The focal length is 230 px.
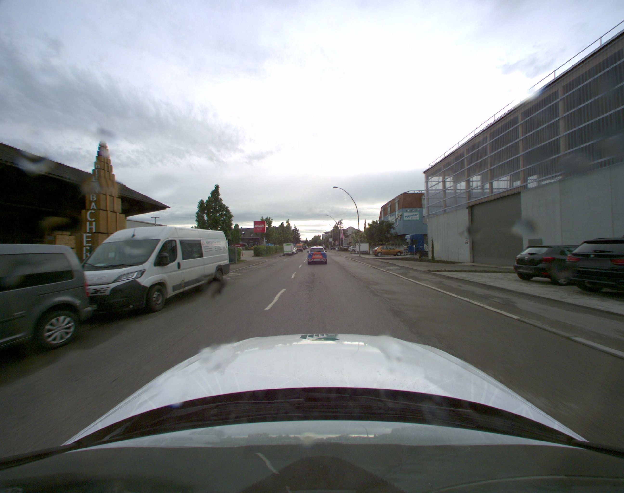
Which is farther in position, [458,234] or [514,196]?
[458,234]

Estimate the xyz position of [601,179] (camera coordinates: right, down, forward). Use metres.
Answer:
(16.30, -3.69, 13.36)

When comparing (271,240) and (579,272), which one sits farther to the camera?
(271,240)

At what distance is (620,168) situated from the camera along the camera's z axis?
12.5 m

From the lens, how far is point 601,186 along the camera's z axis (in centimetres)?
1339

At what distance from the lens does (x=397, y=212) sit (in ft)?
151

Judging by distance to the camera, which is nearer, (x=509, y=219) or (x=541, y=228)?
(x=541, y=228)

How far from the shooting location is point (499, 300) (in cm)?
620

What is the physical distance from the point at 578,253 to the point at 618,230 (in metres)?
10.2

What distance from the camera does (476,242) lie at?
2433 cm

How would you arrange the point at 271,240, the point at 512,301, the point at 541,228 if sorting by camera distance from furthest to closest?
the point at 271,240, the point at 541,228, the point at 512,301

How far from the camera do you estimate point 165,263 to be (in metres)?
6.61

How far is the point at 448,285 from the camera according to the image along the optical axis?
28.4ft

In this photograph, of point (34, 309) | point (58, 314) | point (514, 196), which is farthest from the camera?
point (514, 196)

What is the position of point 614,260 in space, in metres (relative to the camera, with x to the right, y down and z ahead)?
(7.99, 0.40, 6.25)

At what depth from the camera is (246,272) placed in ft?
52.6

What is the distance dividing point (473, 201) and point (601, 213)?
10.9 meters

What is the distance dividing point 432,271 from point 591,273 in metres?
6.49

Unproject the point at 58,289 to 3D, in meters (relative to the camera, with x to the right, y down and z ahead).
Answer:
(-4.53, 0.77, 4.10)

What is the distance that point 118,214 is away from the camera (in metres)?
10.8

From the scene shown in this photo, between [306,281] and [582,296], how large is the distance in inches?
338

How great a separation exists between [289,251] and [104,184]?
34027 millimetres

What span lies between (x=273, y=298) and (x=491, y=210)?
23.7 meters
